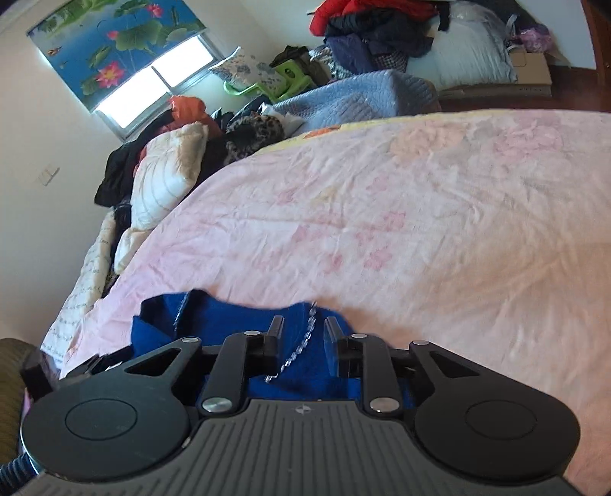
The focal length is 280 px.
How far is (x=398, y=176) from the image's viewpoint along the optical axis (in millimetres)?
277

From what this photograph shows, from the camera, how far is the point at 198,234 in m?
0.467

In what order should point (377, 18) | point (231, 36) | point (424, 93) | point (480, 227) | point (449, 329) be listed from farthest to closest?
point (231, 36) → point (377, 18) → point (424, 93) → point (480, 227) → point (449, 329)

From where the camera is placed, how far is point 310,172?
38.4 centimetres

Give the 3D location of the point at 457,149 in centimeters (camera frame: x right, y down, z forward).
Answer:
(16.3, -11.0, 25.2)

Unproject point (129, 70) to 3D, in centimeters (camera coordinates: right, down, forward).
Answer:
(-131.9, -139.4, 152.0)

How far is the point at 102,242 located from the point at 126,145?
424 mm

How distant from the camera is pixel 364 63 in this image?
1.089 meters

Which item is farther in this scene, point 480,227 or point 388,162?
point 388,162

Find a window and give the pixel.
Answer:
[153, 88]

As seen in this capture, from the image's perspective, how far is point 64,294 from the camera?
1565 mm

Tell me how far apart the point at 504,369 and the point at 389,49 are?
139.1 centimetres

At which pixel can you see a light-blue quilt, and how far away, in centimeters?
[355, 99], 56.6 centimeters

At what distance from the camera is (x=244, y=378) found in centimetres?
6.8

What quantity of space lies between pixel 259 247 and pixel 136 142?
891 mm

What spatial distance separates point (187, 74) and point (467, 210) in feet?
7.973

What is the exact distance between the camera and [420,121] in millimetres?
330

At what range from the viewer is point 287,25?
1.876 m

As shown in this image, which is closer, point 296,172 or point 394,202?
point 394,202
